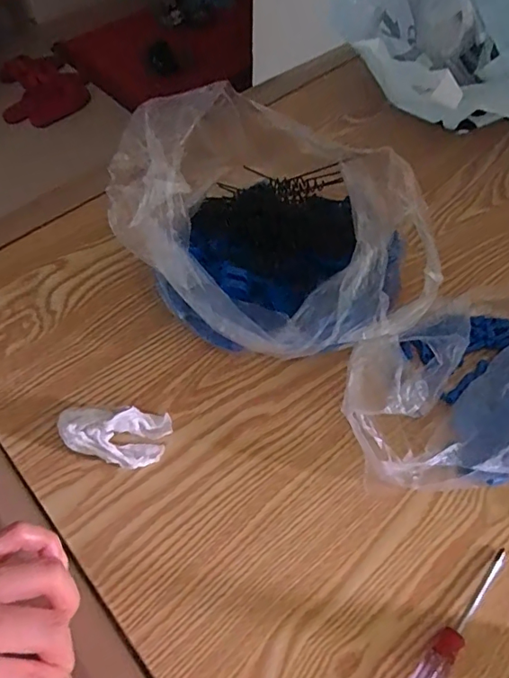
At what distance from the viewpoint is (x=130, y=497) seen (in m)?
0.412

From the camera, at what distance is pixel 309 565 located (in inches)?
15.17

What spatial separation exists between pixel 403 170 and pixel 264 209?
161 mm

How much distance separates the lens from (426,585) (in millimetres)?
380

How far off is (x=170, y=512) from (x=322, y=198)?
342mm

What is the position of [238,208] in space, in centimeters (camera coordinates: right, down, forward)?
(-1.7, -14.1, 54.5)

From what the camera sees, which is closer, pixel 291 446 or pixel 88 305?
pixel 291 446

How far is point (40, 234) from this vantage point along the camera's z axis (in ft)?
1.864

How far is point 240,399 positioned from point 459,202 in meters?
0.365

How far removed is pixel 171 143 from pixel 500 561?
1.353 feet

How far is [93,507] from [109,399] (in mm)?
96

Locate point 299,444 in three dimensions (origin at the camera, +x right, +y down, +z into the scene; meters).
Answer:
(0.039, 0.092, 0.437)

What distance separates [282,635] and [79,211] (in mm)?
479

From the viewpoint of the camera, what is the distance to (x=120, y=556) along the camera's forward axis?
15.29 inches

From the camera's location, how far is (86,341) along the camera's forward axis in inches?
19.34

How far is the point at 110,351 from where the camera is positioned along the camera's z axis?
484 millimetres

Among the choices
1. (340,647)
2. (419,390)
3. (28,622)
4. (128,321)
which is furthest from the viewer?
(128,321)

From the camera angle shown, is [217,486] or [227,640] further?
[217,486]

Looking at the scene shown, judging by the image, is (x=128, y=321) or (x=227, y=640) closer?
(x=227, y=640)

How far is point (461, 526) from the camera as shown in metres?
0.403

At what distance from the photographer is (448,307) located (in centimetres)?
45.4

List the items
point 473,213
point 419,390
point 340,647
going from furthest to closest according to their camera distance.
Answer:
point 473,213 > point 419,390 > point 340,647

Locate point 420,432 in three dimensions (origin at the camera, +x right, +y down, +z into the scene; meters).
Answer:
(0.145, 0.082, 0.441)
